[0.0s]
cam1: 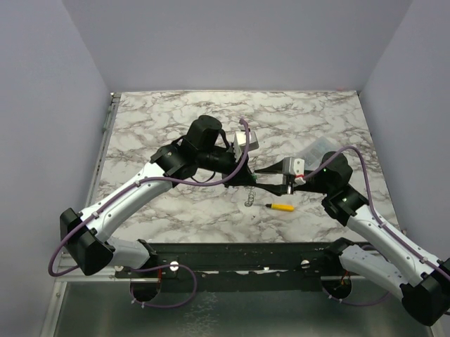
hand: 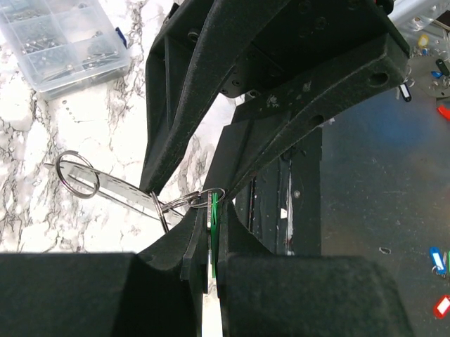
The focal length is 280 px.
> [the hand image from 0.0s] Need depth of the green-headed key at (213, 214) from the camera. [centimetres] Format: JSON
{"answer_cm": 12.6}
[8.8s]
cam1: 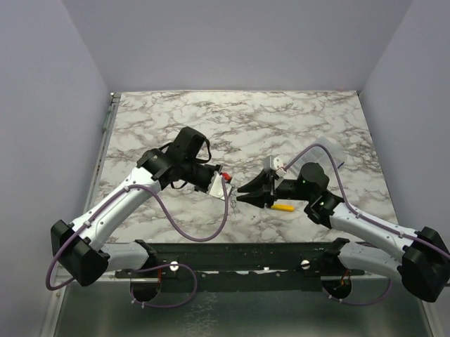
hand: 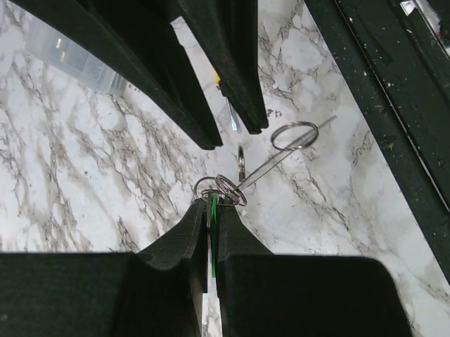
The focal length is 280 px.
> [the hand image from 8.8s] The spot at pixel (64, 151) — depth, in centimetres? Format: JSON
{"answer_cm": 49.1}
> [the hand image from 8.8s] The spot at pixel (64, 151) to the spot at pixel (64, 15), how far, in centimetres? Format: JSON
{"answer_cm": 45.5}
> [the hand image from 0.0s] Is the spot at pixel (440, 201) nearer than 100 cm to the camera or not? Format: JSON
{"answer": true}
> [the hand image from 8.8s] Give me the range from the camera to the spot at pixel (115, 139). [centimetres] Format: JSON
{"answer_cm": 44.5}
